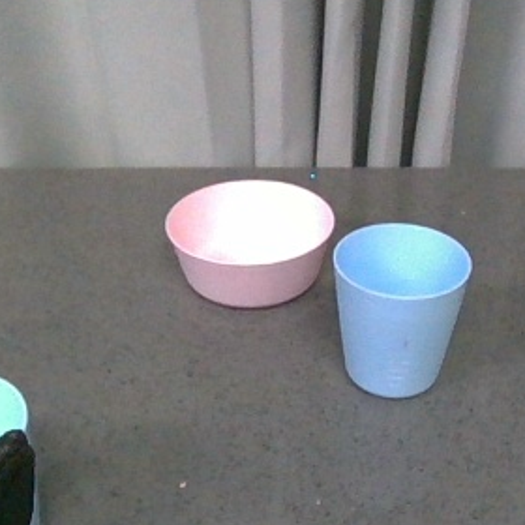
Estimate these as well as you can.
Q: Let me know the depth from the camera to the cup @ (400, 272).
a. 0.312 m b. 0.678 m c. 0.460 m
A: c. 0.460 m
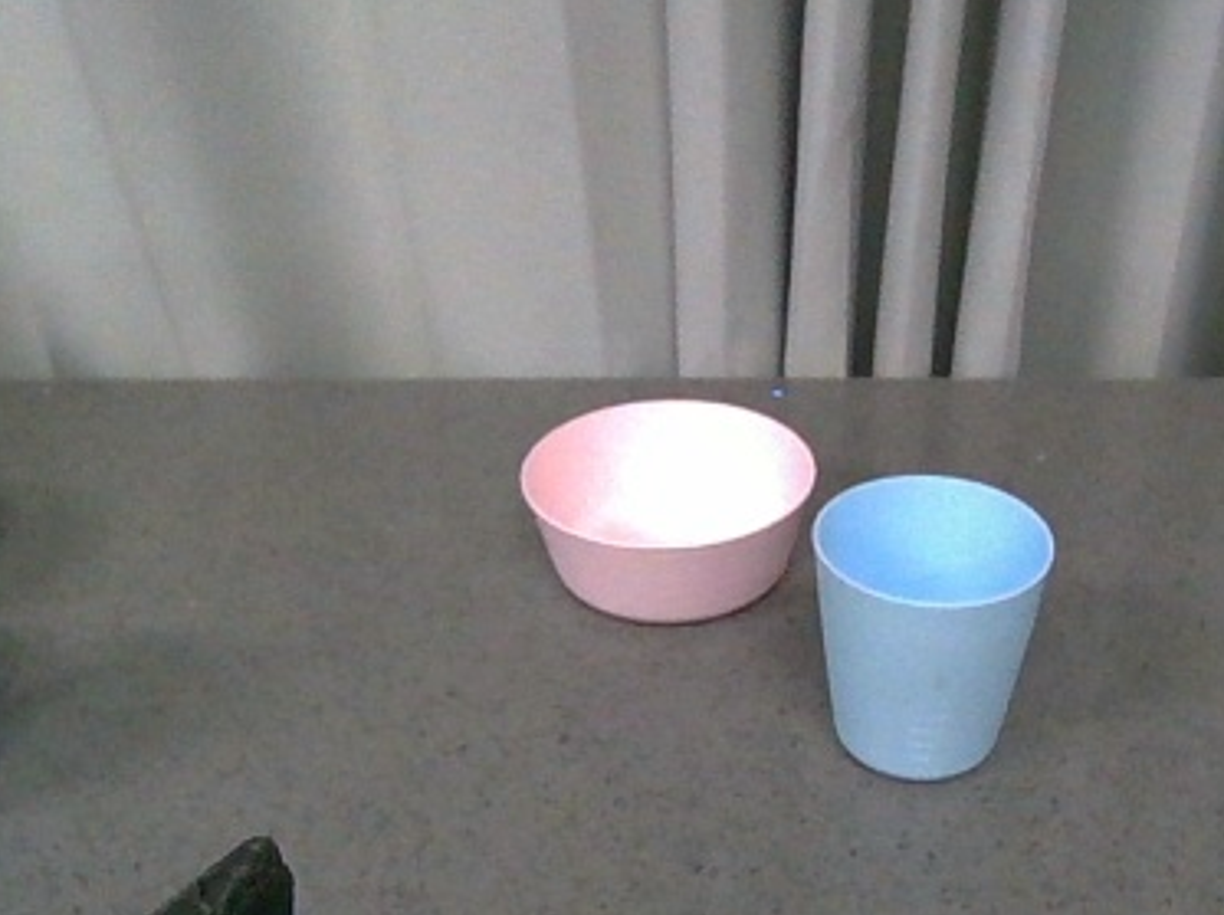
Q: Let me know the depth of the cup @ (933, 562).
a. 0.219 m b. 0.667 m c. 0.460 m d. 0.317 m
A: c. 0.460 m
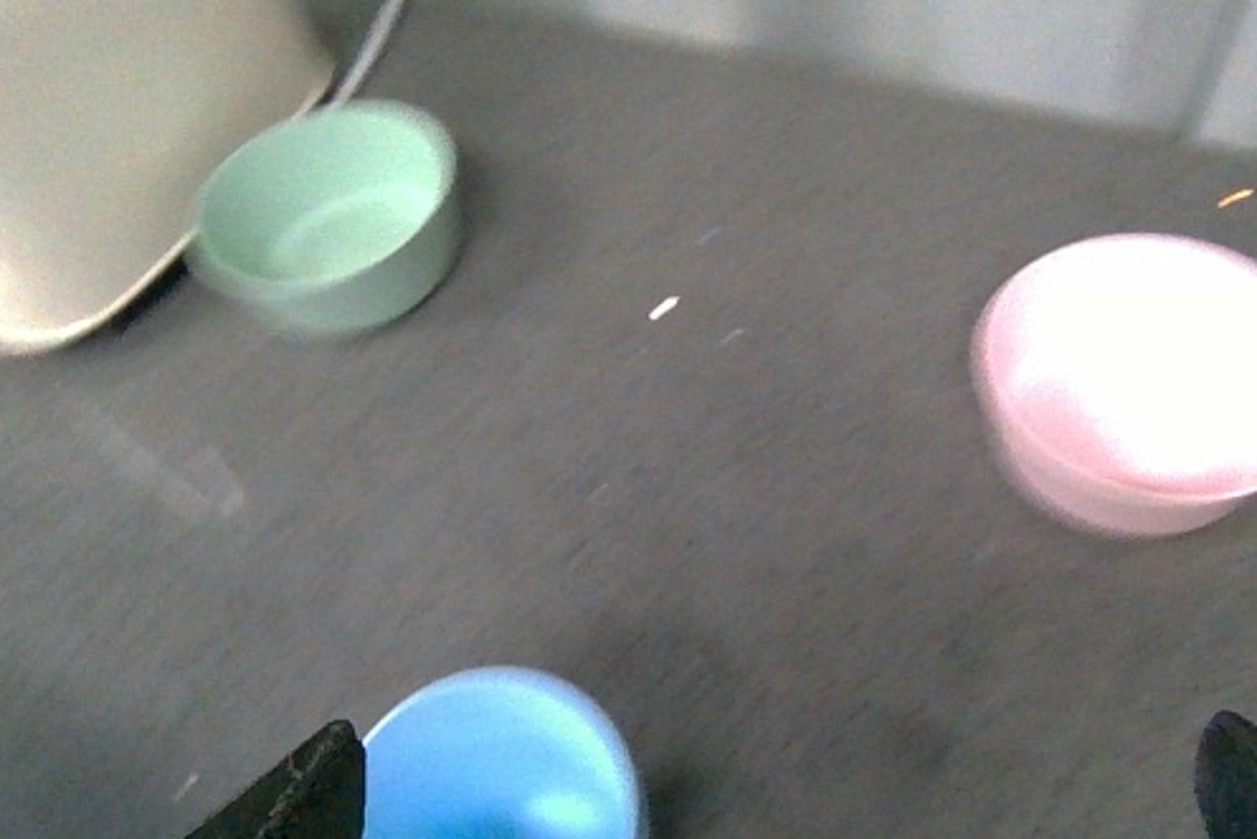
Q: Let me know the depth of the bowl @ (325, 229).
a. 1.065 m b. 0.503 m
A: b. 0.503 m
